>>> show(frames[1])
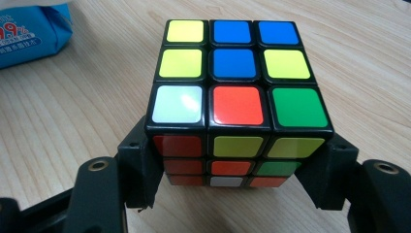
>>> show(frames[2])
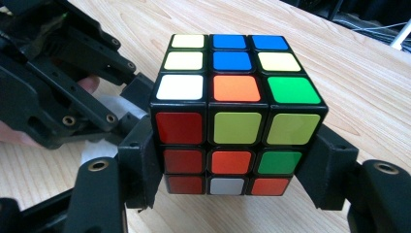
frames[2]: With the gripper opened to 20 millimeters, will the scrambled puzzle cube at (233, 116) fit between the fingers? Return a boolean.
false
